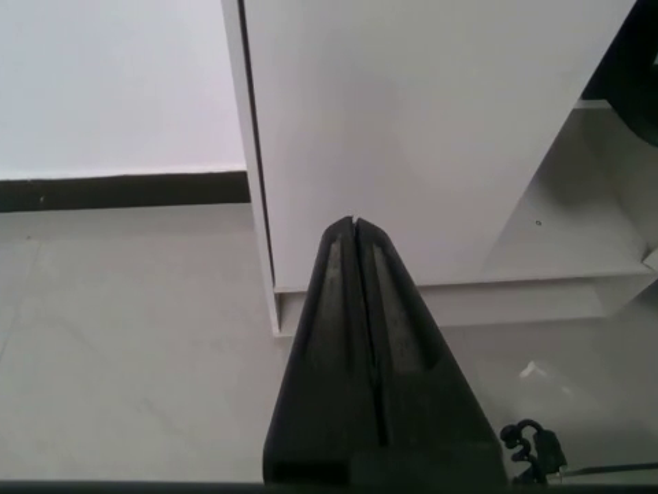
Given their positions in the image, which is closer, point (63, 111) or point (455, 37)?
point (455, 37)

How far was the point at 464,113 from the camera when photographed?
0.965ft

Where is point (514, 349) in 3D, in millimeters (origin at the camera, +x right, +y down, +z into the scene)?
(229, 126, 558)

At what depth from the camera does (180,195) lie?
2.065ft

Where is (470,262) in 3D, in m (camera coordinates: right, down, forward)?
(0.138, 0.015, 0.441)

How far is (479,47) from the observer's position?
25.8 cm

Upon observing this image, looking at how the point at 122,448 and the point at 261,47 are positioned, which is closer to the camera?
the point at 261,47

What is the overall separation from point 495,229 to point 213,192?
0.391m

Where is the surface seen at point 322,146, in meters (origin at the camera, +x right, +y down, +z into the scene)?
(-0.005, -0.068, 0.303)

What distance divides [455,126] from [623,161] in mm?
329

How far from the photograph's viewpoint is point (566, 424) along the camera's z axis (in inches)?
20.04

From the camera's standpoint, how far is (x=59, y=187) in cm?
59.5

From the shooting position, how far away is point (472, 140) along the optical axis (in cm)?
31.3

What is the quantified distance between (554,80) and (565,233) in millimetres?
265

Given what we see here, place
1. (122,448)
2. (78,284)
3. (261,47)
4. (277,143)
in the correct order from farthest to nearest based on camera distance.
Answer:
(78,284)
(122,448)
(277,143)
(261,47)

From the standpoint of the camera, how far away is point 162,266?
591mm

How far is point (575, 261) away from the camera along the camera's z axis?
0.483 meters

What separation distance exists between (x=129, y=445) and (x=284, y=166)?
358 mm

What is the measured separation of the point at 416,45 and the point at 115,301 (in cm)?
48.0

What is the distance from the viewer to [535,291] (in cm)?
58.8

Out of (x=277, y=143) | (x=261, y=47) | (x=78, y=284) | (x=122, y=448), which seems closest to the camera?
(x=261, y=47)

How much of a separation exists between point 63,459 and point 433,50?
0.515 m
